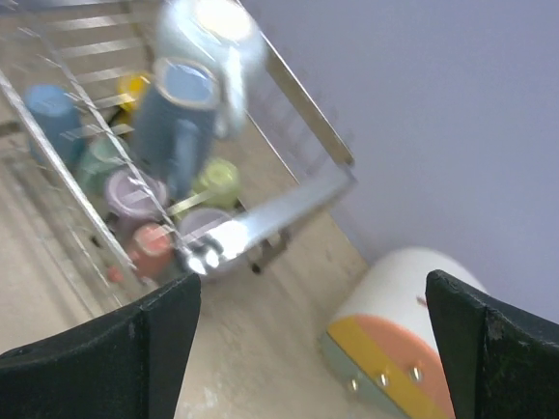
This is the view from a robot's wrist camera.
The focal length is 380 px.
The width of the mug at (x=175, y=118) is 0.058m.
The cup at (x=48, y=103) sits 0.495m from the camera.
The length of the mug at (x=175, y=118) is about 0.097m.
The vector from the mug at (x=175, y=118) to the cup at (x=48, y=103) has a length of 0.353m.
The distance between the lens and the mug at (x=175, y=118) is 0.268m.
